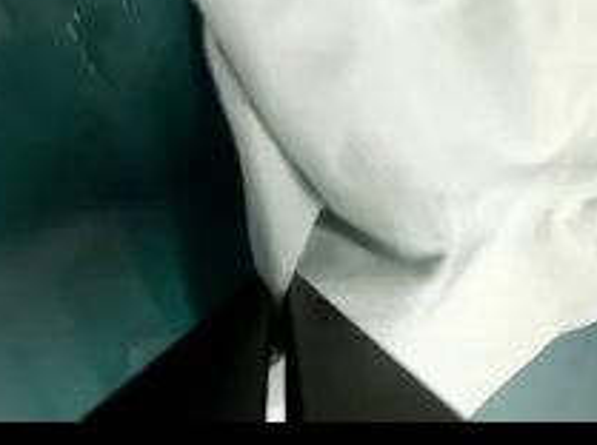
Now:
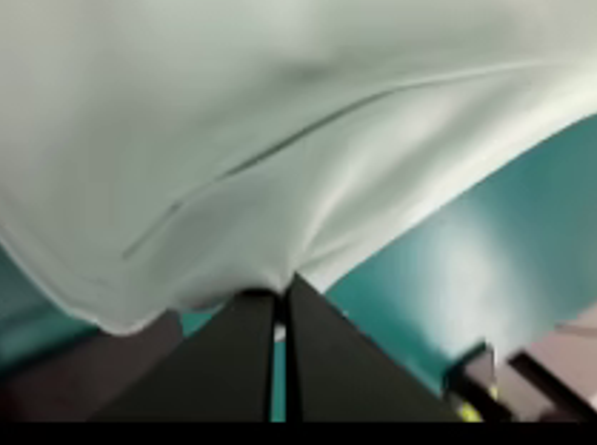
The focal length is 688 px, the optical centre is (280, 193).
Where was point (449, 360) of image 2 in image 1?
out of view
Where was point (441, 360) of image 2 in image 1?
out of view
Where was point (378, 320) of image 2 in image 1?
out of view
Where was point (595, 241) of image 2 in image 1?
out of view
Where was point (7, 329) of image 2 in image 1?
out of view
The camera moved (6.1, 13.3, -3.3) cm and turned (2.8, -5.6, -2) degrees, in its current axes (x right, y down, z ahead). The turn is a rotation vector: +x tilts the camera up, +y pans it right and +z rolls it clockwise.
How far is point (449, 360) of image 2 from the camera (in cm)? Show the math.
Match in image 1: out of view, so can't triangulate
Depth ≈ 45.4 cm
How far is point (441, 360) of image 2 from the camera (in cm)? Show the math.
Match in image 1: out of view, so can't triangulate
Depth ≈ 45.0 cm
